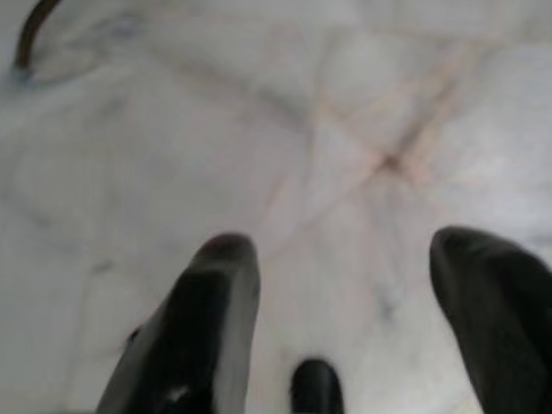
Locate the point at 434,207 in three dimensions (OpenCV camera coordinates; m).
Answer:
(0.238, 0.001, 0.677)

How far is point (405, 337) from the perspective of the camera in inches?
25.30

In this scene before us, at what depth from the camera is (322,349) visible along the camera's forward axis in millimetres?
654

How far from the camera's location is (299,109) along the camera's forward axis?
747mm

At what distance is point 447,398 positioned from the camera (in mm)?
616

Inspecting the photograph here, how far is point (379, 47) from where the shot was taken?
2.502 ft

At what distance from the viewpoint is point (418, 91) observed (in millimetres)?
724

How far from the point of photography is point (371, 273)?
2.194 feet

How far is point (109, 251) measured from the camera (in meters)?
0.760

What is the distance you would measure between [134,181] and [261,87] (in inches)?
10.52

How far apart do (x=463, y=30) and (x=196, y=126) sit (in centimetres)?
48.0

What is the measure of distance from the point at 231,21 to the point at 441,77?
1.242ft

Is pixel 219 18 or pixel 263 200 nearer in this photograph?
pixel 263 200

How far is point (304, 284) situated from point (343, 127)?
0.830ft

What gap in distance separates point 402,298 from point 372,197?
0.512 ft

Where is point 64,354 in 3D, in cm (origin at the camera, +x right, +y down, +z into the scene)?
(-32.3, 22.6, 71.1)

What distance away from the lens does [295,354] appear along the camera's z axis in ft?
2.159

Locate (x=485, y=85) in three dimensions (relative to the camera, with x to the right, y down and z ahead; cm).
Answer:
(33.5, -19.4, 71.8)

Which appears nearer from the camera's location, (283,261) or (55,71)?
(283,261)

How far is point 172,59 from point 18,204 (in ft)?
1.209
